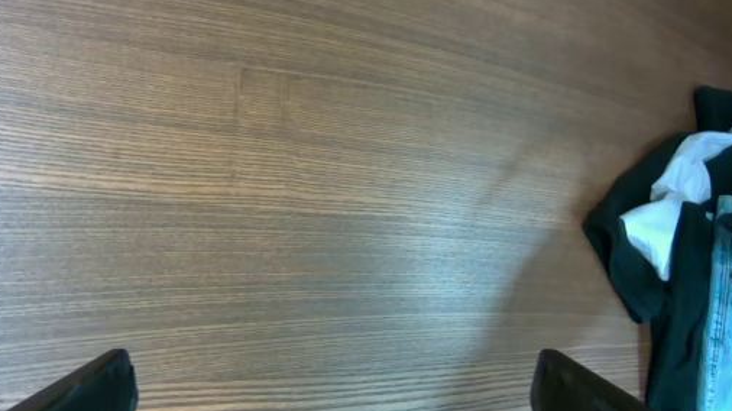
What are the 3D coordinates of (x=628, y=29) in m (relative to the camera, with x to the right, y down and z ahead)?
(0.305, -0.205, 0.561)

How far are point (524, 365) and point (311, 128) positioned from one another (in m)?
0.293

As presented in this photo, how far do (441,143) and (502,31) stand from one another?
14.1 centimetres

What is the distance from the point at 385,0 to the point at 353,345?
0.935ft

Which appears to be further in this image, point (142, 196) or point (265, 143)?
point (265, 143)

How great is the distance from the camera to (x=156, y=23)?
30.8 centimetres

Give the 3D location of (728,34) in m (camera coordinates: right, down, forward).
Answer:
(0.497, -0.236, 0.670)

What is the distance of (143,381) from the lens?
288 millimetres

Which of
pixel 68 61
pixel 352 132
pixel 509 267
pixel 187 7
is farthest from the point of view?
pixel 509 267

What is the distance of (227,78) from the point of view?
12.95 inches

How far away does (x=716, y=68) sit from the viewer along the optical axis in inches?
25.55

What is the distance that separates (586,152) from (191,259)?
413 mm

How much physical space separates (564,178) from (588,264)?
0.301 feet

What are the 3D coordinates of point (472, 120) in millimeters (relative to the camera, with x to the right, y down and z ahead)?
(96, -77, 435)

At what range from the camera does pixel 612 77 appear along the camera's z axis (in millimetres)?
540

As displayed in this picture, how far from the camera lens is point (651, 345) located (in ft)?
1.755

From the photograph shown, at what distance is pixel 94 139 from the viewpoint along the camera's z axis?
0.934 ft

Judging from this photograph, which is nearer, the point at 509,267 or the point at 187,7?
the point at 187,7

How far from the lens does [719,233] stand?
1.868ft

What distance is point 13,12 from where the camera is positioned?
26.8 centimetres

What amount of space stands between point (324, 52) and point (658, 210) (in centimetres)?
39.5

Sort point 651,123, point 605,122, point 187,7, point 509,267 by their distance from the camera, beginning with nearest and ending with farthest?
point 187,7, point 509,267, point 605,122, point 651,123

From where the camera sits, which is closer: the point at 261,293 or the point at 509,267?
the point at 261,293
